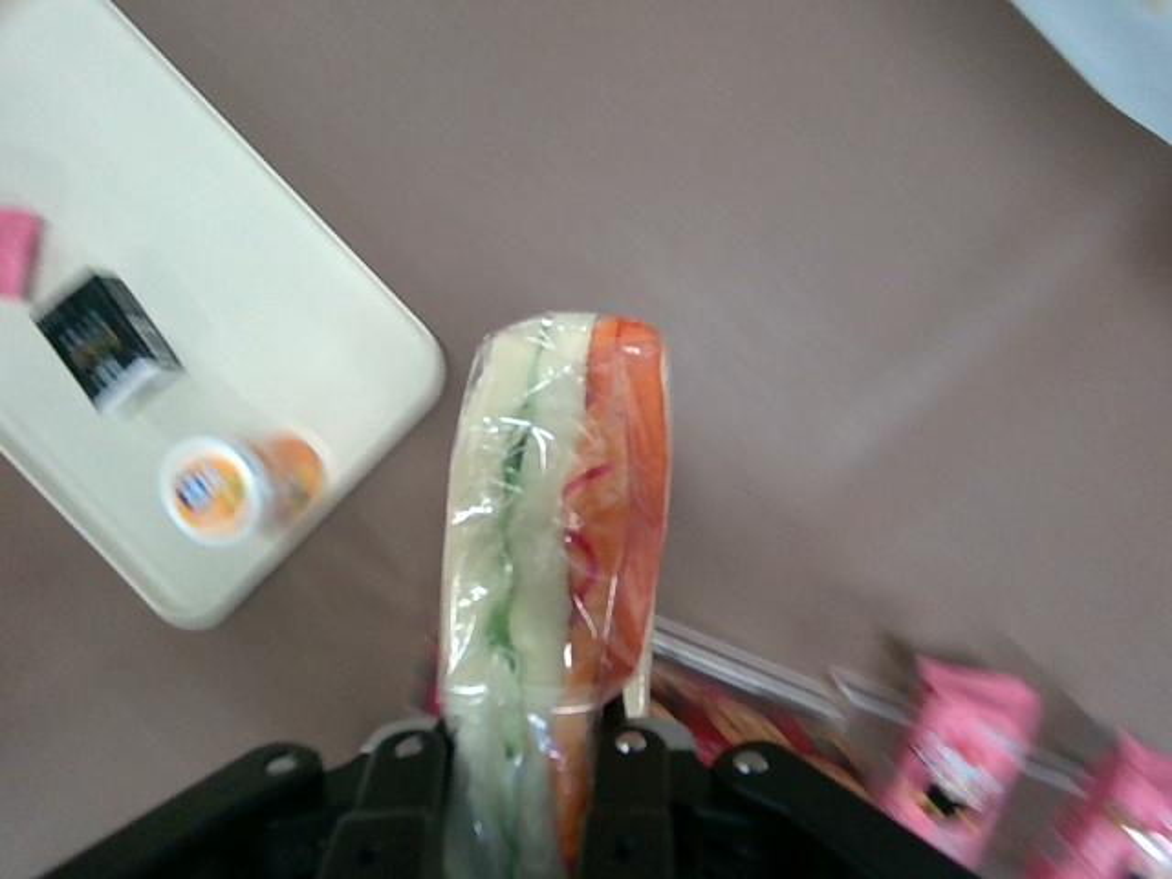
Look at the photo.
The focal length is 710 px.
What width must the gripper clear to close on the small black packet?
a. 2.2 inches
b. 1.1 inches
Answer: a. 2.2 inches
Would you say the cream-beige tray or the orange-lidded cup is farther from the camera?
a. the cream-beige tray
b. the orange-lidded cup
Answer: a. the cream-beige tray
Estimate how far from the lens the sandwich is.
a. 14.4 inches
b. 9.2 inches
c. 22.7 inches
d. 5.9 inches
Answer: d. 5.9 inches
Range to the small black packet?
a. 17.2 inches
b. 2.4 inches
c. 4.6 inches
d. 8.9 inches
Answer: a. 17.2 inches
